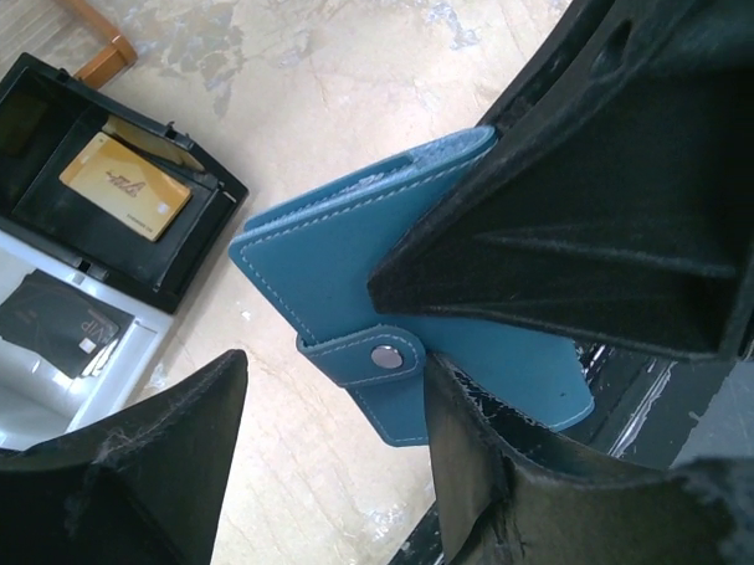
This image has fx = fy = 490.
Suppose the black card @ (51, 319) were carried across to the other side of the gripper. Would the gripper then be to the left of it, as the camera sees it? yes
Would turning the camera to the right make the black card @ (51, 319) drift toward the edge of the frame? yes
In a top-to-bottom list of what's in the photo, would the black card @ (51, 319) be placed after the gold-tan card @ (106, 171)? yes
